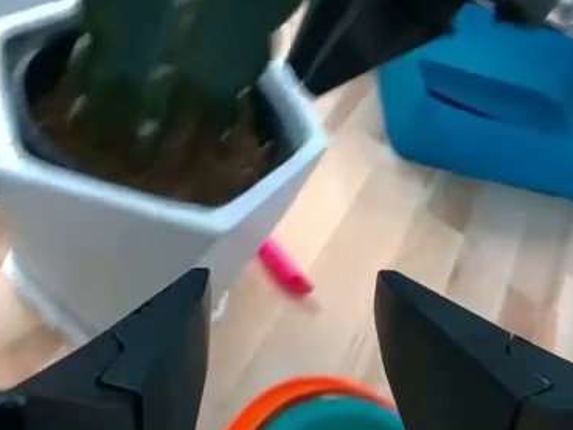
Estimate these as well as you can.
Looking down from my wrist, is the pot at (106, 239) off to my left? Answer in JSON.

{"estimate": true}

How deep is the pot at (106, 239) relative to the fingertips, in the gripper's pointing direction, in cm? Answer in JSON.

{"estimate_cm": 7.6}

